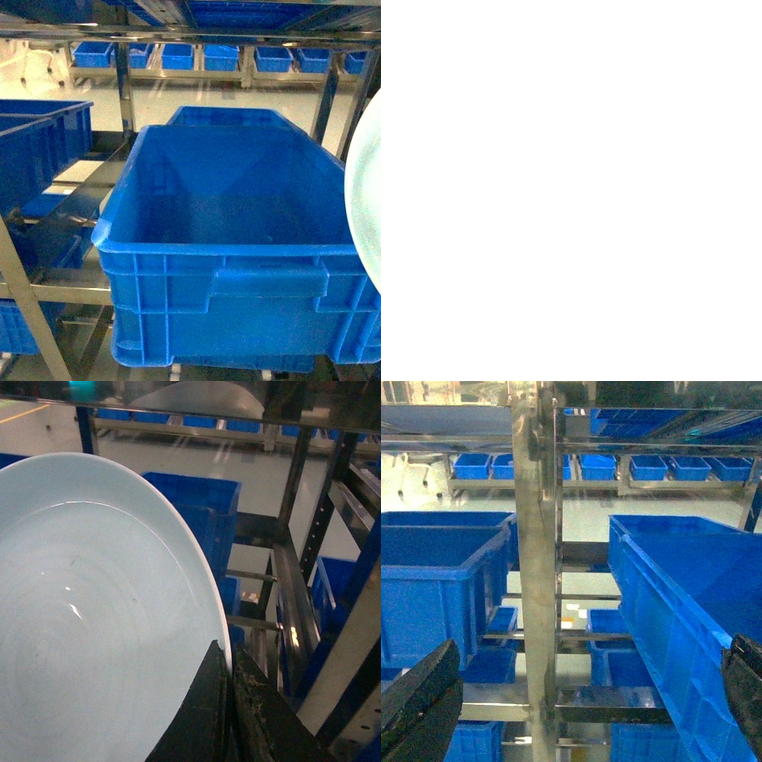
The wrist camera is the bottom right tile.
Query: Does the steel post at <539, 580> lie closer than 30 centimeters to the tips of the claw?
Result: Yep
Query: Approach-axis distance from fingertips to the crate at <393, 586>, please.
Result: About 30.8 centimeters
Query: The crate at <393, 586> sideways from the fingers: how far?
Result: 25.0 centimeters to the left
